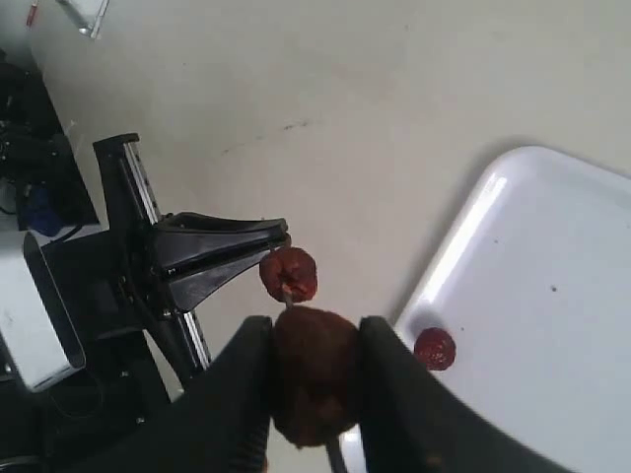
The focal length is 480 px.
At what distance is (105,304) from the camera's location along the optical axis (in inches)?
12.27

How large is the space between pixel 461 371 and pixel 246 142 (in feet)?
1.126

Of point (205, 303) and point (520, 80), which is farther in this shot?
point (205, 303)

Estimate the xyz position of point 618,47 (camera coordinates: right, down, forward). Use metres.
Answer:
(0.172, -0.096, 0.276)

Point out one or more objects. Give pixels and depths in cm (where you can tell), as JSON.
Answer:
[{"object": "tray", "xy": [552, 296], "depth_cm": 27.5}, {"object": "threaded date", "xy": [290, 275]}, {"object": "loose date", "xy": [435, 349], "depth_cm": 29.6}, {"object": "gripped date", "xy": [314, 379], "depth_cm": 10.2}]

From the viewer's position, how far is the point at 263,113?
53.1 centimetres

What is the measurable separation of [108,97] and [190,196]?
0.451 metres

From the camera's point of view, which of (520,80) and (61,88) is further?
(61,88)

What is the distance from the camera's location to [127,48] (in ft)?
3.007

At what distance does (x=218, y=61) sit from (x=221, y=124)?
0.096 meters

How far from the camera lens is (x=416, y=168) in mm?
363

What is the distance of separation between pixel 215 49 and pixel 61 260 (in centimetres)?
42.9

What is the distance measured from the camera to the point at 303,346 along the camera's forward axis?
0.105 m

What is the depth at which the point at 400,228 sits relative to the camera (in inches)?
14.31

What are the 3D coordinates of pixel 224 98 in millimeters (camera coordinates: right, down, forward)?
(-111, -148, 603)

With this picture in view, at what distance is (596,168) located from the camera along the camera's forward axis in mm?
266

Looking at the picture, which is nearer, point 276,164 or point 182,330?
point 182,330

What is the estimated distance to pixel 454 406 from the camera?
79 mm
